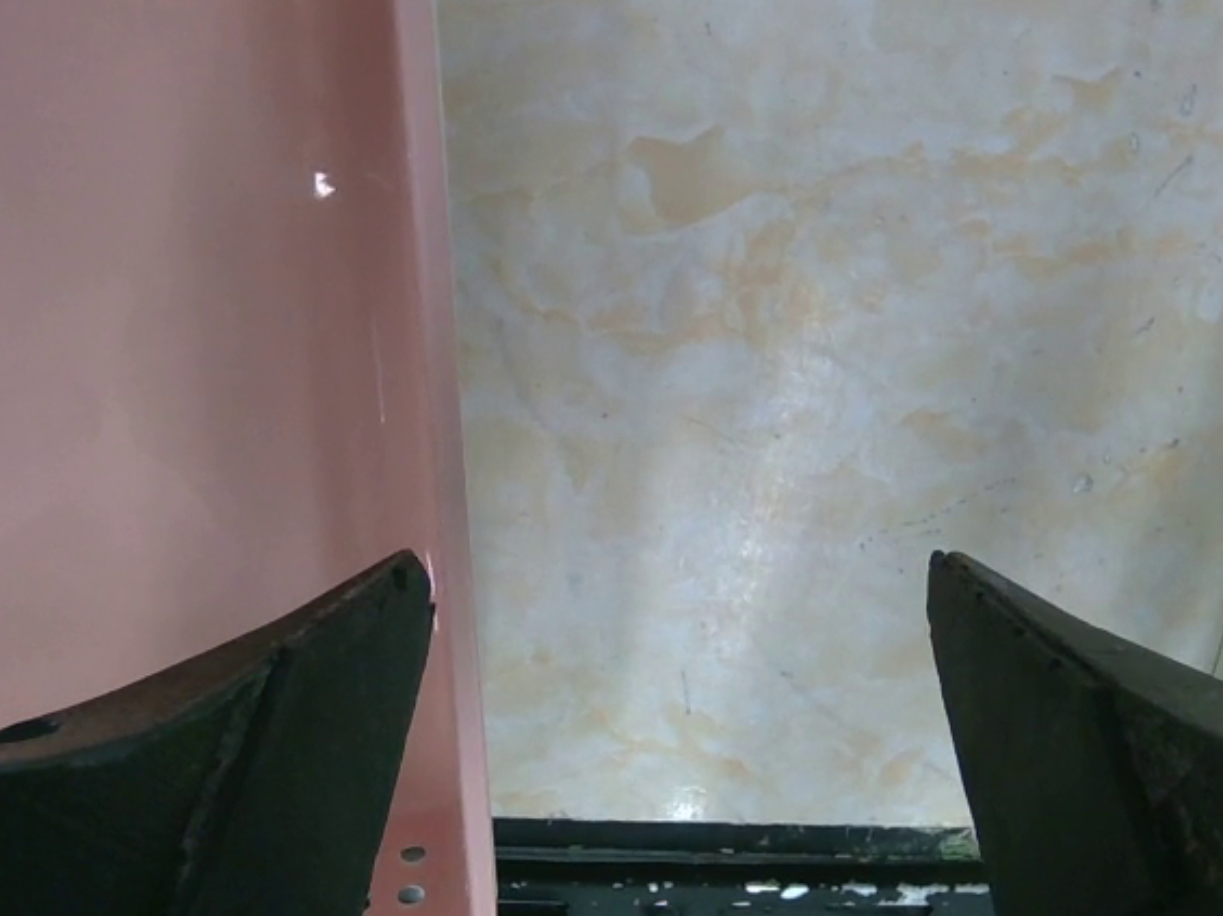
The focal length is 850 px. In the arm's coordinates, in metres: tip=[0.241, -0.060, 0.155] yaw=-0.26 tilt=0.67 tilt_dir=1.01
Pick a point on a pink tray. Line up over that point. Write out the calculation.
Pink tray: at (191, 271)
Spot straight below the gripper: (589, 429)
Gap right in the image: about -0.115 m
Gap up in the image: about 0.053 m
Image right, in the arm's axes = (cos(yaw), sin(yaw)) = (cos(-0.26), sin(-0.26)) = (0.966, -0.257)
Image up, in the arm's axes = (-sin(yaw), cos(yaw)) = (0.257, 0.966)
Move = gap right * image right + gap up * image up = -0.115 * (0.966, -0.257) + 0.053 * (0.257, 0.966) = (-0.097, 0.081) m
Goal = tip + move = (0.241, -0.060) + (-0.097, 0.081) = (0.144, 0.021) m
Length of the move = sqrt((-0.097)^2 + 0.081^2) = 0.126 m
Lined up to begin with (within 0.02 m)? 0.126 >= 0.02, so no
